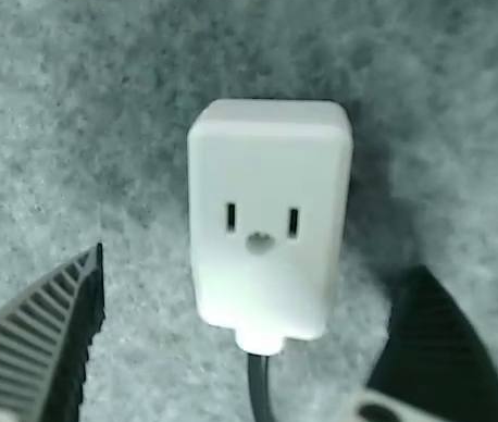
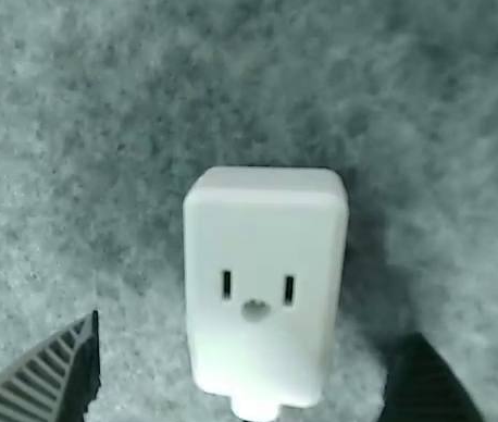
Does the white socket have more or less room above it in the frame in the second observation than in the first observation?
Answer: more
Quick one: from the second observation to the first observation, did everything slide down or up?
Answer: up
